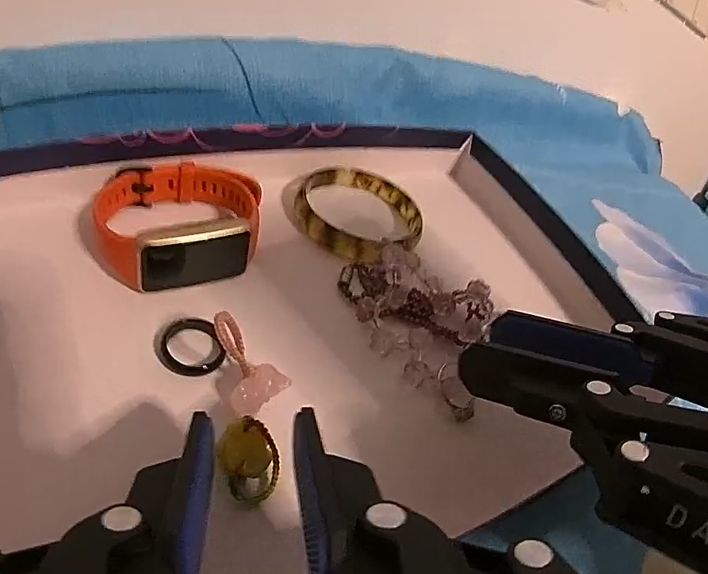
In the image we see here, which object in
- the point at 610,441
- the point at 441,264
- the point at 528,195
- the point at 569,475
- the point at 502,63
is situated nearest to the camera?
the point at 610,441

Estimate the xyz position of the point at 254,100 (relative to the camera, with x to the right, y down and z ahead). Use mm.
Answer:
(-55, -112, 272)

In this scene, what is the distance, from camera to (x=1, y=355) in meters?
0.128

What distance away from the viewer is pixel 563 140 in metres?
0.425

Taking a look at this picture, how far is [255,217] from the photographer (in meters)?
0.180

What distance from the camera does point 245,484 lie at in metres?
0.126

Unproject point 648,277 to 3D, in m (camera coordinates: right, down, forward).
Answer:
(0.204, -0.008, 0.290)

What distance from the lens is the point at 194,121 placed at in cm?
26.1

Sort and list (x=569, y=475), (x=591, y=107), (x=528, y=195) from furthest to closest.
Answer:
(x=591, y=107) > (x=528, y=195) > (x=569, y=475)

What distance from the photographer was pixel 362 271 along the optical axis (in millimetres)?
202

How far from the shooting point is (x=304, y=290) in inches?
7.46

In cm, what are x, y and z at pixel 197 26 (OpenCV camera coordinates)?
(-8.5, -15.6, 24.9)

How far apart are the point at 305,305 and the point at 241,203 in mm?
53

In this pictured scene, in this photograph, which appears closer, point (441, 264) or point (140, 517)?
point (140, 517)

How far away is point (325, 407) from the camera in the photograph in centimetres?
15.6

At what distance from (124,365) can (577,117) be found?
456 millimetres

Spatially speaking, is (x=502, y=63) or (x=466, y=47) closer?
(x=466, y=47)

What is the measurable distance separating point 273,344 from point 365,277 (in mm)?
52

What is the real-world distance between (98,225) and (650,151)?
63.7 cm

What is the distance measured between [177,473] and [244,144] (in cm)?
16.4

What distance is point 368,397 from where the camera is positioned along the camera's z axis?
0.540 ft

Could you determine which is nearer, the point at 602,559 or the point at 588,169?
the point at 602,559

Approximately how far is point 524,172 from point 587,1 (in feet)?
0.703
